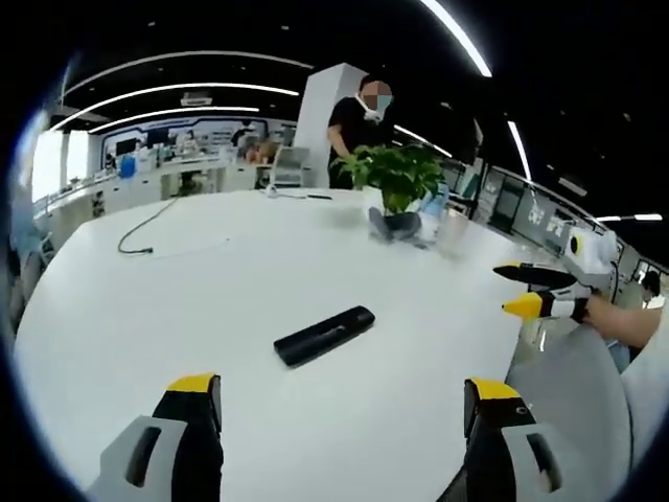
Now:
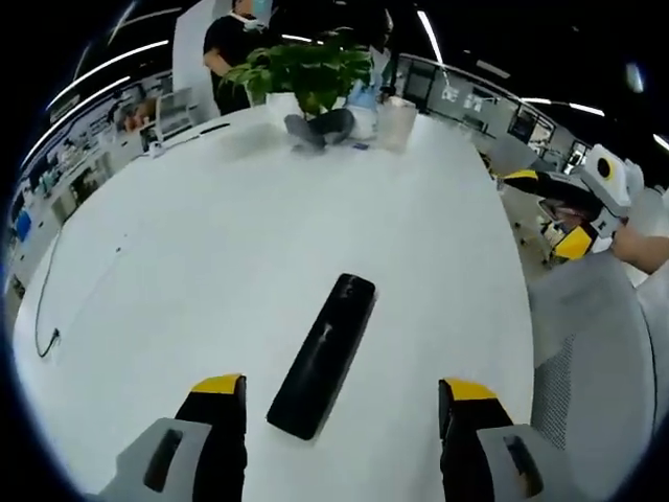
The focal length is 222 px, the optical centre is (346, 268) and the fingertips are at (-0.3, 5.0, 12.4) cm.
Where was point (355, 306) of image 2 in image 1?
[358, 321]
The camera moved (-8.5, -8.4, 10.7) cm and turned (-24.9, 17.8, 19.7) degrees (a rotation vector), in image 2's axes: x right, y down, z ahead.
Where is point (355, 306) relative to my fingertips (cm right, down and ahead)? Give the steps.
Same point in image 1: (358, 321)
Lens distortion: small
Without the rotation = (358, 321) rotated by (24.9, -17.8, -19.7) degrees = (289, 229)
Parallax in y = 229 - 306 = -77 px
Pixels from centre = 229 - 268 = -39 px
Depth = (focal length * move down - pixels from centre * move ahead) / parallax = (222 * (-8.4) - (-39) * 10.7) / (-77) = (-1864.8 - (-417.3)) / (-77) = -1447.5 / (-77) = 18.8 cm
Right of the camera = (x - centre x) * depth / focal length = (355 - 346) * 18.8 / 222 = 0.8 cm
Down from the camera = (y - centre y) * depth / focal length = (306 - 268) * 18.8 / 222 = 3.2 cm
Offset = (right, down, depth) - fingertips = (0.8, 3.2, 18.8) - (-0.3, 5.0, 12.4) = (1.1, -1.8, 6.4) cm
Between the fingers? no
